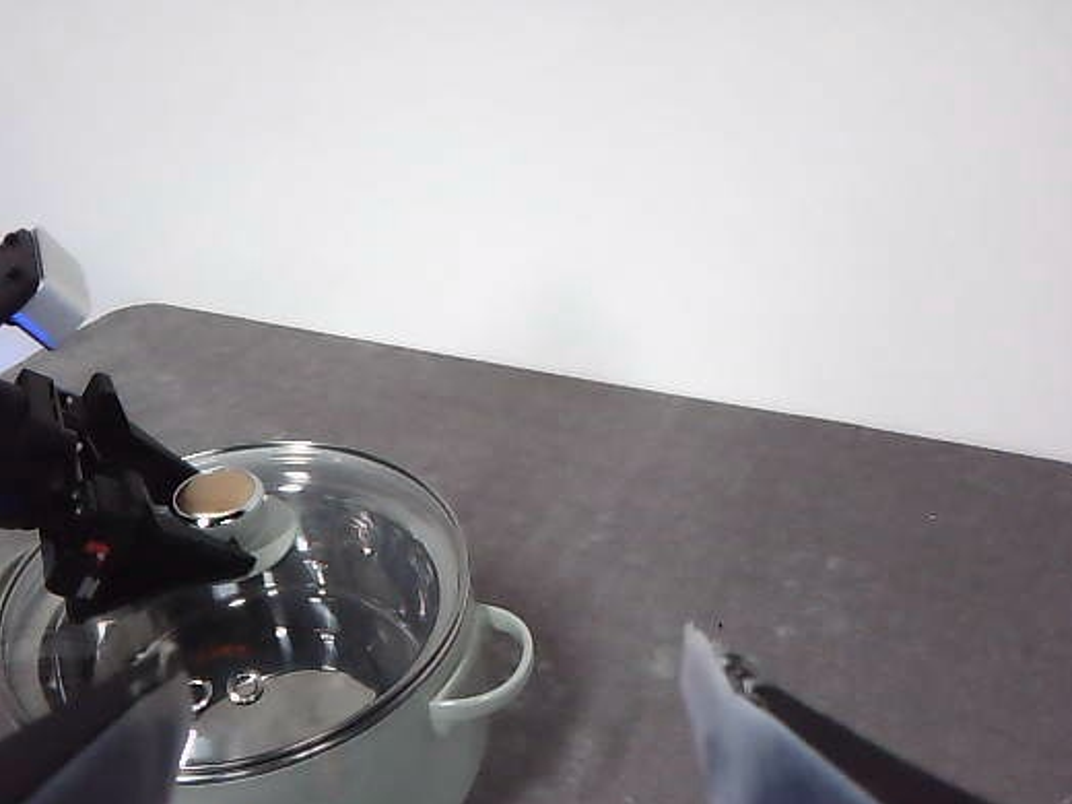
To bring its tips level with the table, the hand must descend 13.6 inches.
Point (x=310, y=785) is 4.6 inches above the table.
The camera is 17.6 inches above the table.
